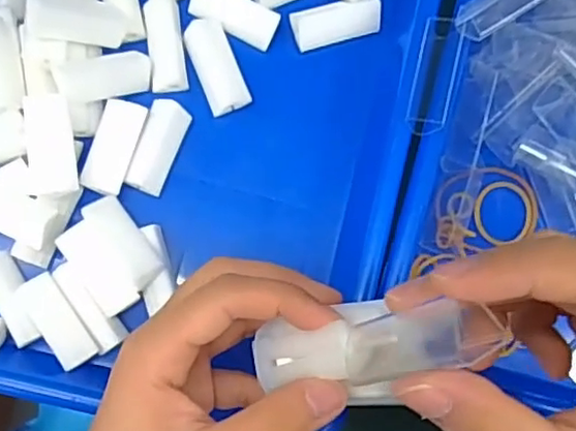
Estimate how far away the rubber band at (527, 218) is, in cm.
34.9
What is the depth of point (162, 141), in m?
0.318
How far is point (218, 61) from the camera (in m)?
0.329
